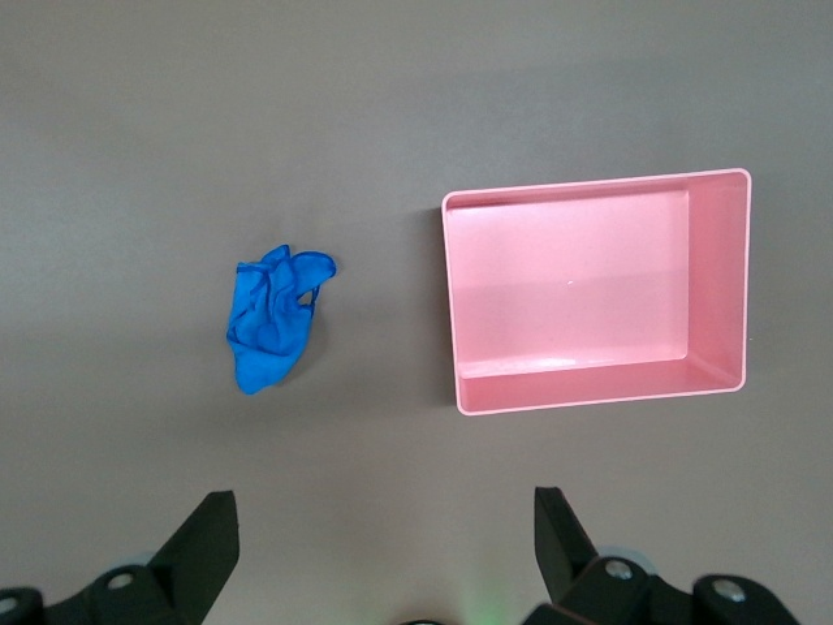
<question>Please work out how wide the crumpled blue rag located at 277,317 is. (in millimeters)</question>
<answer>96 mm.</answer>
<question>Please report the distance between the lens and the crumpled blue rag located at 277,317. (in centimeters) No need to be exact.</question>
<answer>59 cm.</answer>
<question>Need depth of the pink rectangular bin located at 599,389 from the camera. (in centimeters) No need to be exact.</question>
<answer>58 cm.</answer>
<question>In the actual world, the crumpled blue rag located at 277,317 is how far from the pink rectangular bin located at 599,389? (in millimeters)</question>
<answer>381 mm.</answer>
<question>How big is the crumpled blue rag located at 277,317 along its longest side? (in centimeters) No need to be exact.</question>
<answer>17 cm.</answer>
